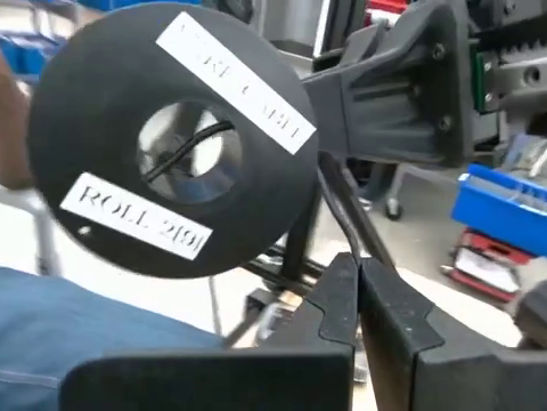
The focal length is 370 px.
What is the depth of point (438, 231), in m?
2.490
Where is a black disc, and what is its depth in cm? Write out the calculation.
Position in the image: (112, 78)
Edges: (29, 140), (316, 140)
Apparent size = 316 - 29 = 287 px
True size: about 7.4 cm
Distance from the camera = focal length * true size / apparent size = 370 * 7.4 / 287 = 9.5 cm
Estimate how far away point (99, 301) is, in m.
0.618
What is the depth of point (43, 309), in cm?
57.9
